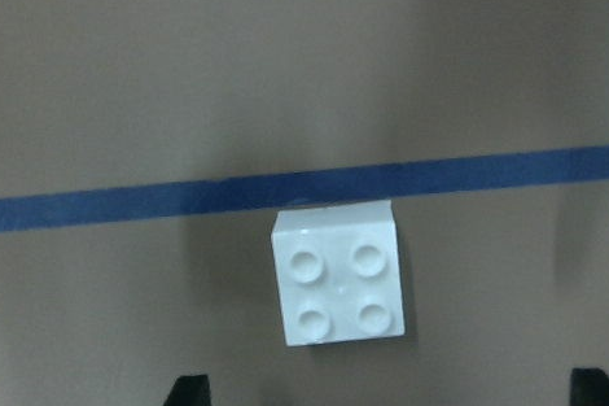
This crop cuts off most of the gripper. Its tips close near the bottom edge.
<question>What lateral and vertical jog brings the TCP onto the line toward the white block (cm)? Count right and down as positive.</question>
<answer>[-1.3, -3.6]</answer>
